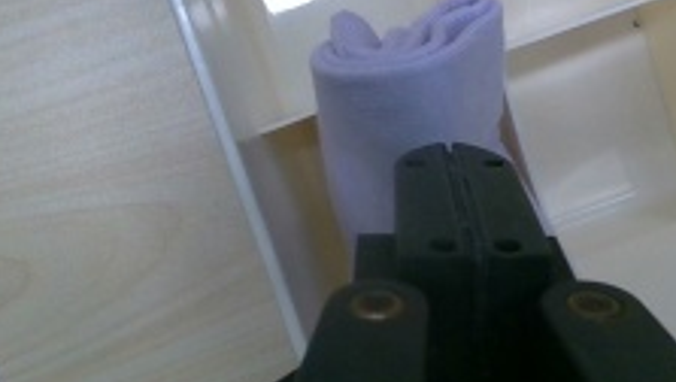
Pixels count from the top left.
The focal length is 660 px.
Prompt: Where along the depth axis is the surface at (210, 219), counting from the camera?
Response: In camera coordinates, the surface at (210, 219) has a depth of 0.20 m.

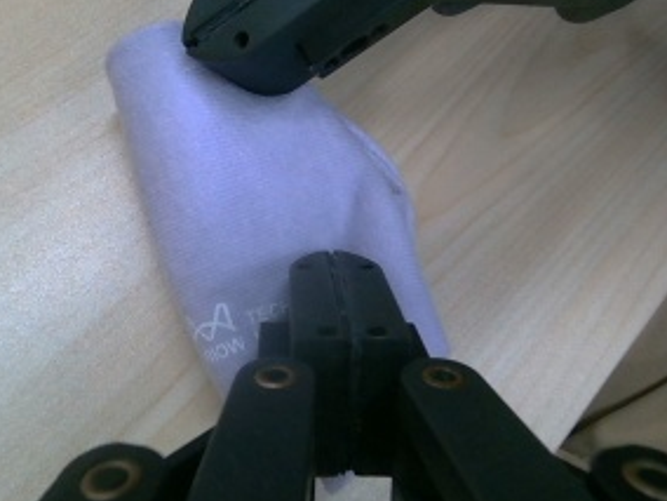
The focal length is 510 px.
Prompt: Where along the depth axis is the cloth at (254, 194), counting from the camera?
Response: In camera coordinates, the cloth at (254, 194) has a depth of 0.09 m.

